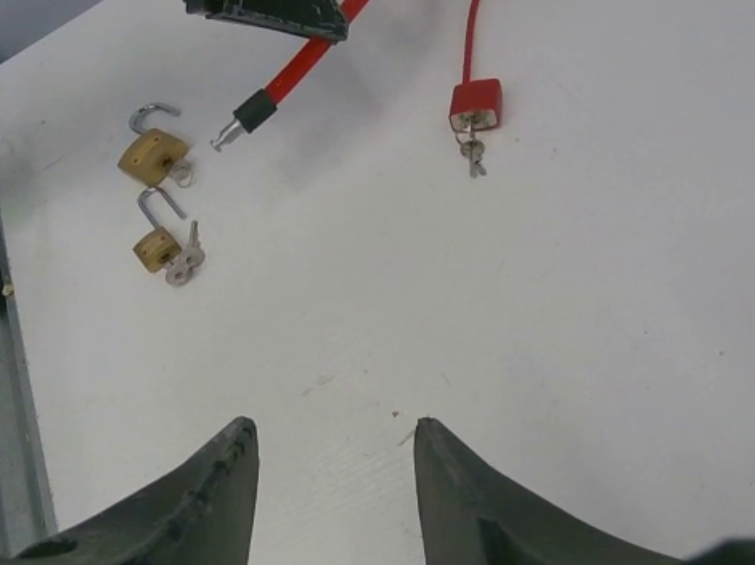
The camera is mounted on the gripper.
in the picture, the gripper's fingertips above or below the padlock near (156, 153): Below
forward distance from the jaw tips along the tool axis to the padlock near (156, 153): 37.4 cm
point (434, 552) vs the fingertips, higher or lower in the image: Lower
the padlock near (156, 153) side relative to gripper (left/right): Left
